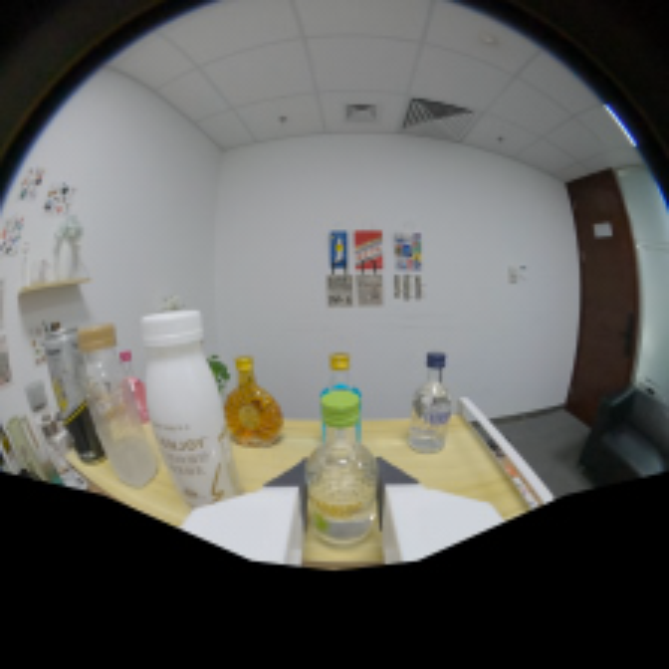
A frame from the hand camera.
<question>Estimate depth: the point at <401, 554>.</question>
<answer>49 millimeters</answer>
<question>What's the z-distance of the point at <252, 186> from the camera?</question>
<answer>1778 millimeters</answer>
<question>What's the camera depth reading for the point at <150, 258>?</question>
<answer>1144 millimeters</answer>
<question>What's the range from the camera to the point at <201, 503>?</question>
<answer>130 millimeters</answer>
